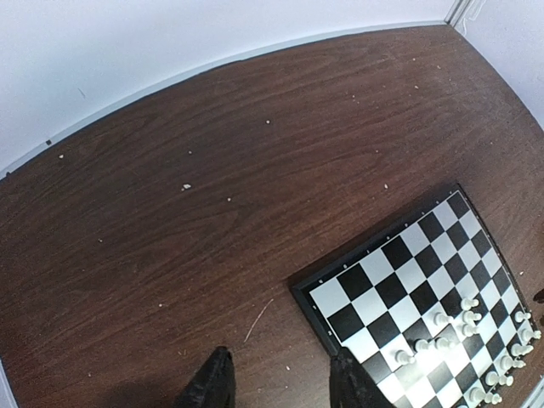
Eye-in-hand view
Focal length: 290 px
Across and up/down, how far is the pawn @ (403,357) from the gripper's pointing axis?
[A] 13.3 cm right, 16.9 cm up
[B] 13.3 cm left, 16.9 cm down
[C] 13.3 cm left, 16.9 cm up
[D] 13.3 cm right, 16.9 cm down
D
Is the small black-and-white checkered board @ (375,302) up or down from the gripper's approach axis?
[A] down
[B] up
A
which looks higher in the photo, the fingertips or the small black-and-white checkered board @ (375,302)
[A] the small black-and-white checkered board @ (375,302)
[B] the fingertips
A
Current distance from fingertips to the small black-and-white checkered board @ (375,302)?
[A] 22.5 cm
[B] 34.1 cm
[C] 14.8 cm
A
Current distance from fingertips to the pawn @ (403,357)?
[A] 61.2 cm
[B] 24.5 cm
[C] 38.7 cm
B
